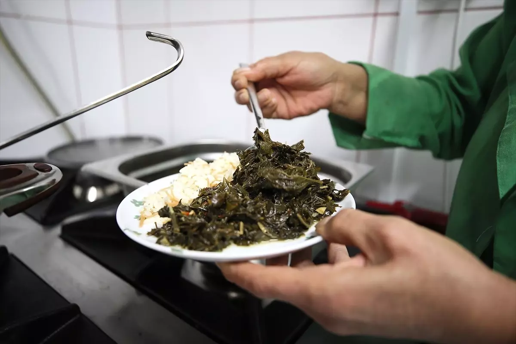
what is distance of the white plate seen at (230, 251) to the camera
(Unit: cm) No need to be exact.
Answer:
31 centimeters.
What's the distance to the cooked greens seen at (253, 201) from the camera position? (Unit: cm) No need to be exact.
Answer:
36 centimeters.
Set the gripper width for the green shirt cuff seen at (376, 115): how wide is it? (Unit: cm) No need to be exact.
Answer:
14 centimeters.
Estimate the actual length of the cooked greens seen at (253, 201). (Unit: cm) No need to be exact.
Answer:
18 centimeters.
